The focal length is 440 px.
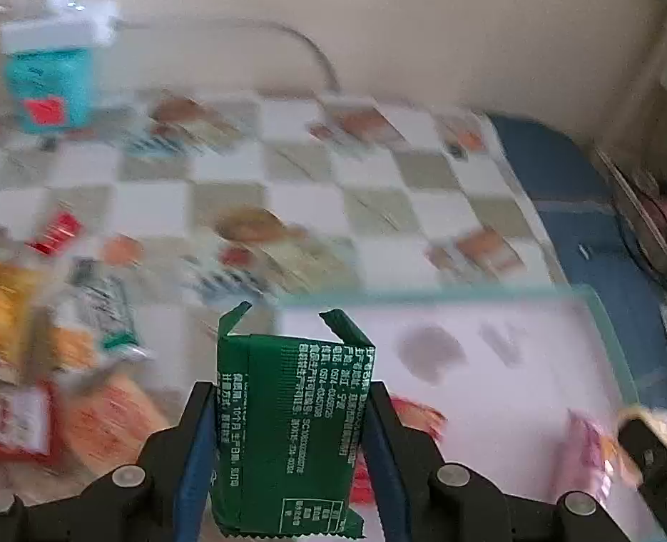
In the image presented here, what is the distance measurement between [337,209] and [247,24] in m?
0.225

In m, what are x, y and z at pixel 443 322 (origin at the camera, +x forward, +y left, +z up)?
(0.332, -0.086, -0.040)

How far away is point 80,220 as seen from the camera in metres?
0.316

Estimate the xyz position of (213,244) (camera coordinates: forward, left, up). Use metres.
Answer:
(0.331, 0.093, 0.021)

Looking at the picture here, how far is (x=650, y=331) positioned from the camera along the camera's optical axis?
1.295 ft

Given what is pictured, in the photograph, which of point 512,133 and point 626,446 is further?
point 512,133

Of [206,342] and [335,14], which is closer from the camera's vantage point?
[206,342]

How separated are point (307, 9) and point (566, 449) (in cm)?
46.7

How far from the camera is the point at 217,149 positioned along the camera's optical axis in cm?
39.6

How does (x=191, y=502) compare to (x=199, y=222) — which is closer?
(x=191, y=502)

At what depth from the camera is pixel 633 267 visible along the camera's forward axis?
44.9 cm

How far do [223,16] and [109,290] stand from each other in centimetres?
30.6

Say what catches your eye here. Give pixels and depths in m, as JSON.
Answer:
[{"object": "green packet", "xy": [290, 419], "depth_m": 0.115}, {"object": "tray", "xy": [604, 322], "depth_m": 0.345}]

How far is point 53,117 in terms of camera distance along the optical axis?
35.1cm

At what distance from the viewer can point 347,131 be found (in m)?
0.449

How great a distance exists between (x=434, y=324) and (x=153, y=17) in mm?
396

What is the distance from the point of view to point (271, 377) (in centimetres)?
11.2

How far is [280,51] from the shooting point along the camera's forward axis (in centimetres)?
43.8
